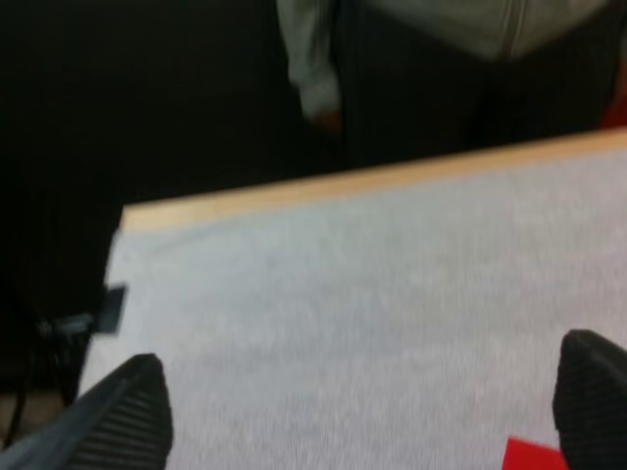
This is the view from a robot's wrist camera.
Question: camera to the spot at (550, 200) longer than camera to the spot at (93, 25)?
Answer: no

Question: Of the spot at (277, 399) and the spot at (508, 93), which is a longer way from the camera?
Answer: the spot at (508, 93)

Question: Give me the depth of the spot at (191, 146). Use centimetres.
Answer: 107.9 cm

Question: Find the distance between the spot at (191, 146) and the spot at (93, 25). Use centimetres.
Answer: 24.7 cm

